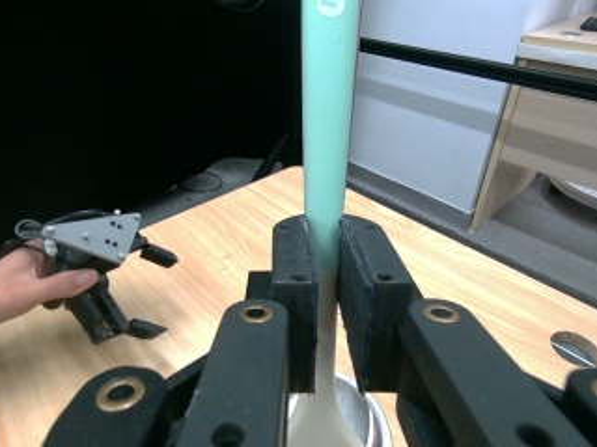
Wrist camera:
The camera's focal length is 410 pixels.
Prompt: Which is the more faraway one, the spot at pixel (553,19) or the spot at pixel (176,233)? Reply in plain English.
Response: Comparing how far the spot at pixel (553,19) and the spot at pixel (176,233) are from the camera, the farther is the spot at pixel (553,19).

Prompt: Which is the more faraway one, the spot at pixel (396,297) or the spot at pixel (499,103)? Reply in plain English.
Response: Comparing how far the spot at pixel (396,297) and the spot at pixel (499,103) are from the camera, the farther is the spot at pixel (499,103).

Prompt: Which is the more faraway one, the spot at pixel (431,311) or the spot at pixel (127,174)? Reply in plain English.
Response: Comparing how far the spot at pixel (431,311) and the spot at pixel (127,174) are from the camera, the farther is the spot at pixel (127,174).

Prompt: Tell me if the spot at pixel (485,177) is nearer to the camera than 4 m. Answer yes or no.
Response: yes

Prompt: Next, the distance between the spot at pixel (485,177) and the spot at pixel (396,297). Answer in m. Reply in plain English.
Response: Measured in 3D, the distance from the spot at pixel (485,177) to the spot at pixel (396,297) is 1.62 m.

